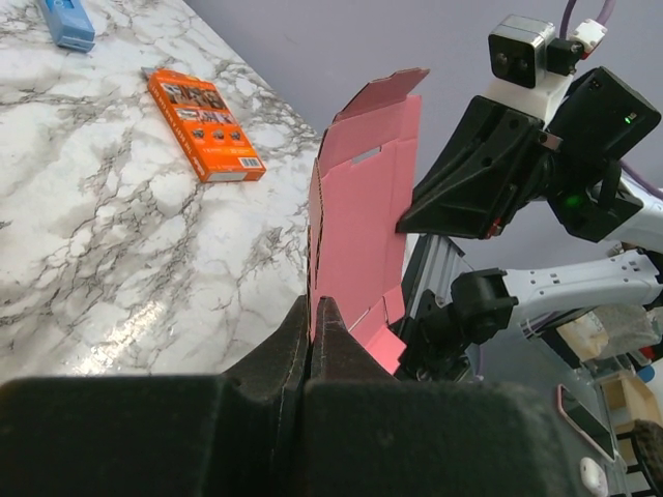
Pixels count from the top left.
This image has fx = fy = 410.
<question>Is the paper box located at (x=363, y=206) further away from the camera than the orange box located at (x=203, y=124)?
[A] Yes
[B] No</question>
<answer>[B]</answer>
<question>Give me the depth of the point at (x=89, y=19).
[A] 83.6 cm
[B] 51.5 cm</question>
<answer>[B]</answer>
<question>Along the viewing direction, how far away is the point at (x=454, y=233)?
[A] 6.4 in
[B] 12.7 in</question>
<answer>[B]</answer>
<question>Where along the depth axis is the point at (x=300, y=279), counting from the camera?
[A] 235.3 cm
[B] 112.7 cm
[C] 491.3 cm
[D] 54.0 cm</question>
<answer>[D]</answer>
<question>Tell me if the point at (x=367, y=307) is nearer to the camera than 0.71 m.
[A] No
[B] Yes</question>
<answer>[B]</answer>
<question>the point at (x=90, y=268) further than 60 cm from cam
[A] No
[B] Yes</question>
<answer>[A]</answer>
